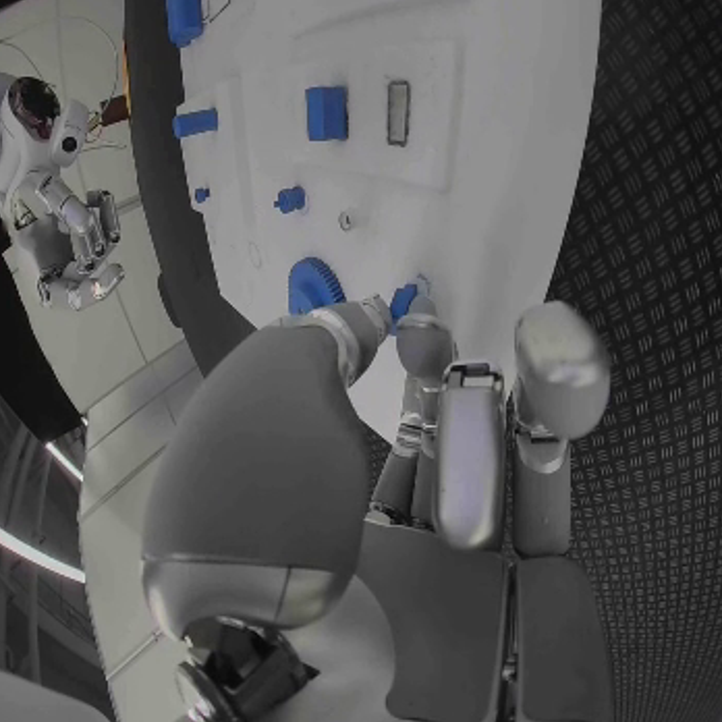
Tell me the distance between point <586, 467> and point <183, 310>. Report lengths in centimeters. Just the number. 91.4
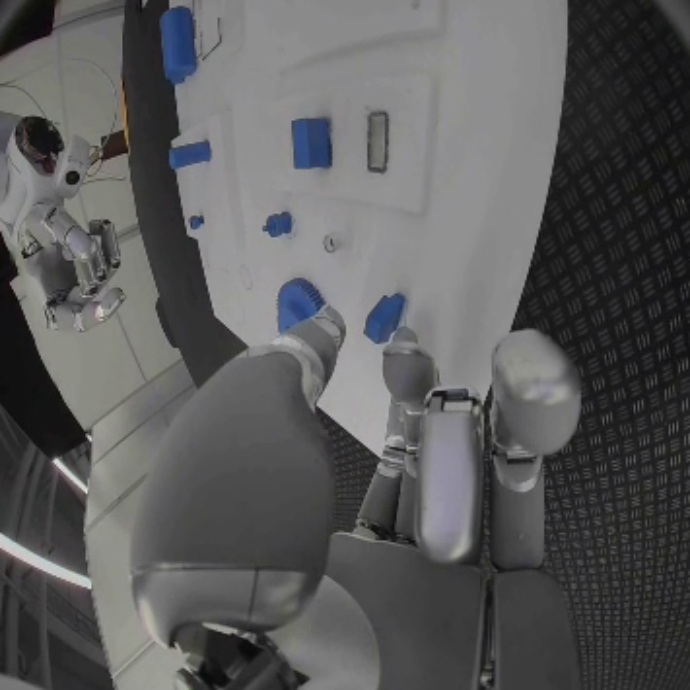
Tell me the distance between point <249, 311> and point <327, 238>. Report lengths in centimeters. Just the number. 17.5
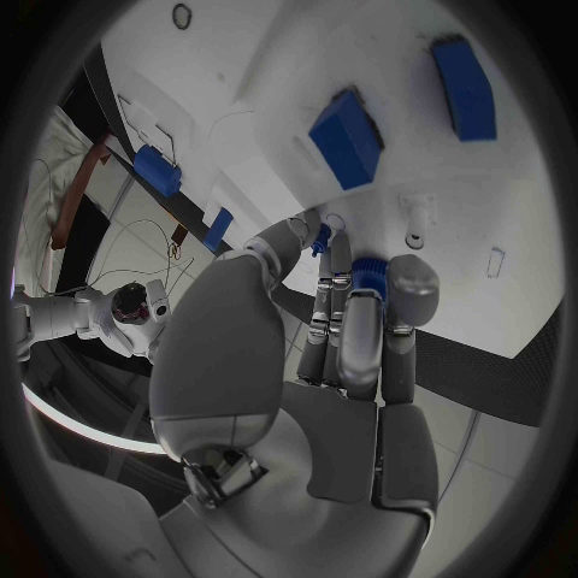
Tell me the distance between point <205, 151> and point <376, 194>. Report lengths in centimeters. Just the number. 13.3
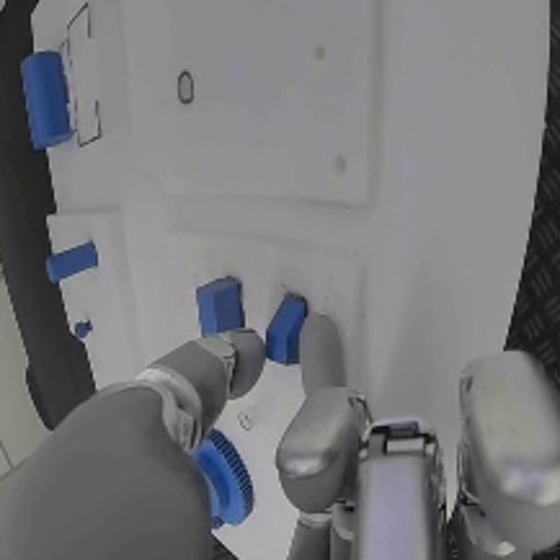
Tell me the distance between point <473, 60> and point <3, 390>. Report lengths in centimeters. Just the number. 197.7
